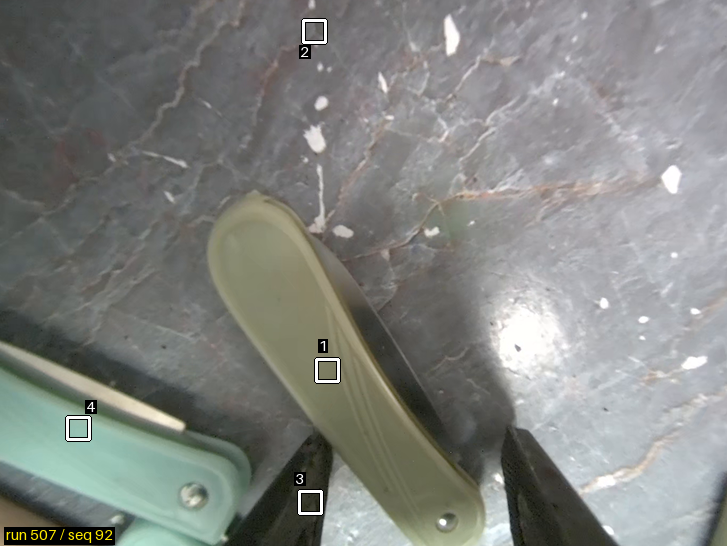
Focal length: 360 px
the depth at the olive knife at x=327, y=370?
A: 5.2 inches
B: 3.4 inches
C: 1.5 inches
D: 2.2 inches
B: 3.4 inches
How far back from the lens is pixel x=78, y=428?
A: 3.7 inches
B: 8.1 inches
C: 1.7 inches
A: 3.7 inches
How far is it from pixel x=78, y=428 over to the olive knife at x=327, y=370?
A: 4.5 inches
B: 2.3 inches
B: 2.3 inches
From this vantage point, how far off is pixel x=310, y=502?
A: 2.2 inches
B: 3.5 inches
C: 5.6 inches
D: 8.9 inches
B: 3.5 inches
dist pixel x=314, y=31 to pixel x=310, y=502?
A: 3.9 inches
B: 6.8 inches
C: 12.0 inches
A: 3.9 inches
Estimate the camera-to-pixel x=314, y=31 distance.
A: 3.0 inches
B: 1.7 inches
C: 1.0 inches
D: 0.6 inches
A: 3.0 inches
